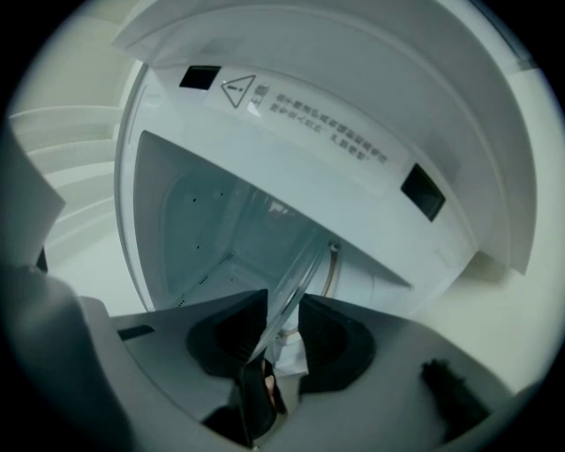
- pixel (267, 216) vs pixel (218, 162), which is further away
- pixel (267, 216)
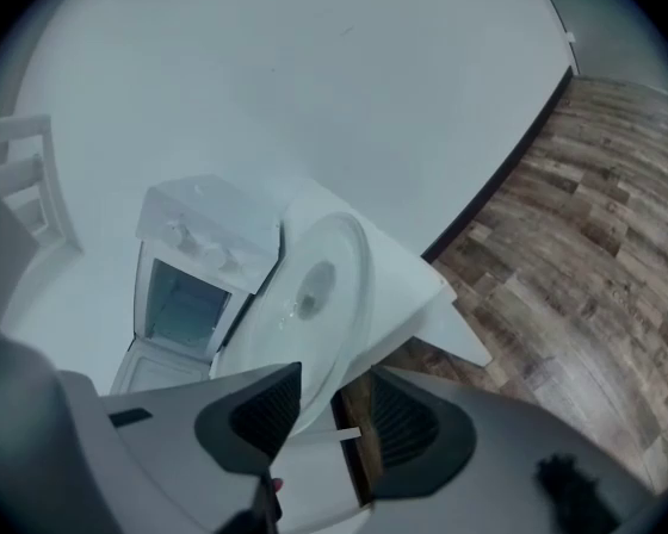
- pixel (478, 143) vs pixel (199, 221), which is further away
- pixel (478, 143)
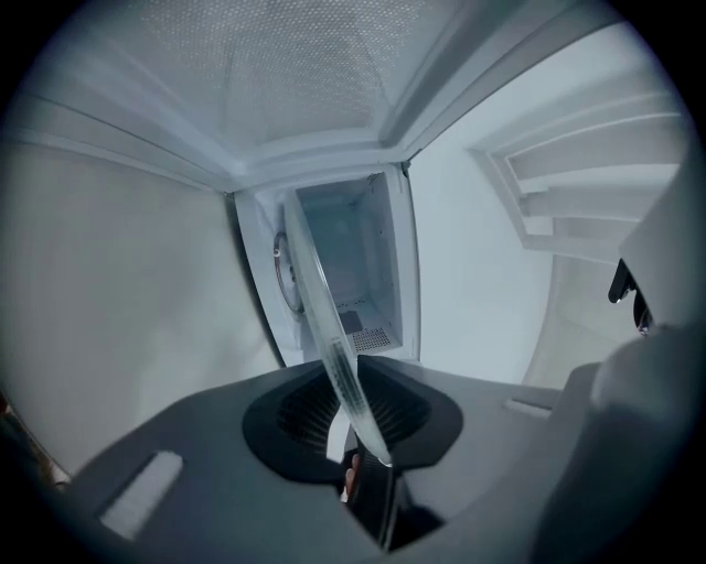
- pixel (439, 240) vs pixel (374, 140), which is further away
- pixel (439, 240)
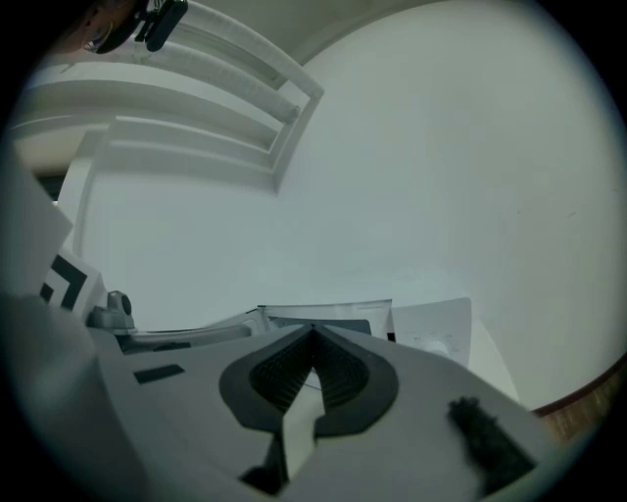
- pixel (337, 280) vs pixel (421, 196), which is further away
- pixel (337, 280)
